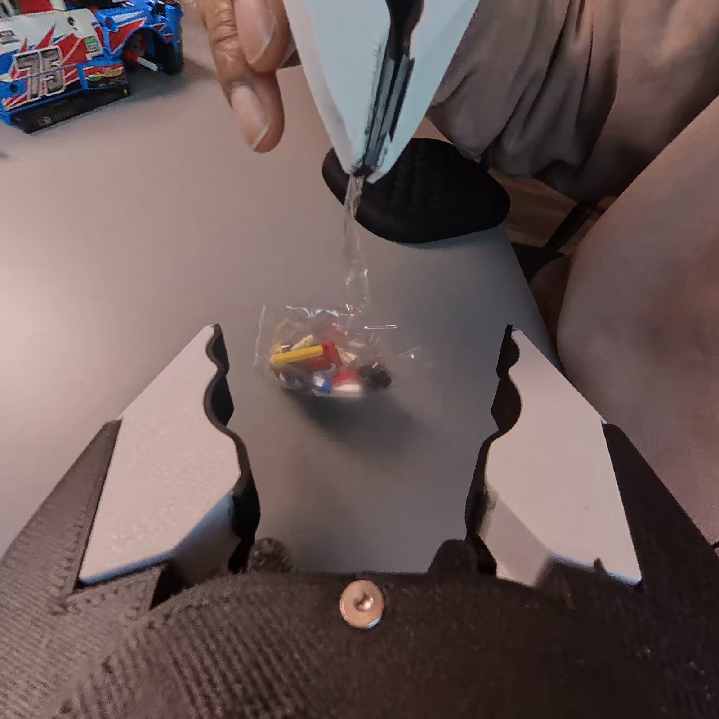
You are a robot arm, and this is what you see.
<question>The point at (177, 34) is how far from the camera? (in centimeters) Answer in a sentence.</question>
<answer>The range from the camera to the point at (177, 34) is 32.2 cm.</answer>
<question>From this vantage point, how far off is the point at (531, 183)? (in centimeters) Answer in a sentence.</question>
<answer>The estimated depth of the point at (531, 183) from the camera is 213.4 cm.</answer>
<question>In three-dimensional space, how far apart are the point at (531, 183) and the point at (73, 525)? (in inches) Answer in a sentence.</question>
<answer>The distance of the point at (531, 183) from the point at (73, 525) is about 101.4 in.</answer>
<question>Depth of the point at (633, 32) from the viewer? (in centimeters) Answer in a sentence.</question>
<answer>The depth of the point at (633, 32) is 25.4 cm.</answer>
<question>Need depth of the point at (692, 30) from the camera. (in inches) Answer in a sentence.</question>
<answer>The range from the camera to the point at (692, 30) is 9.2 in.</answer>
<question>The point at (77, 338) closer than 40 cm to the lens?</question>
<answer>Yep</answer>
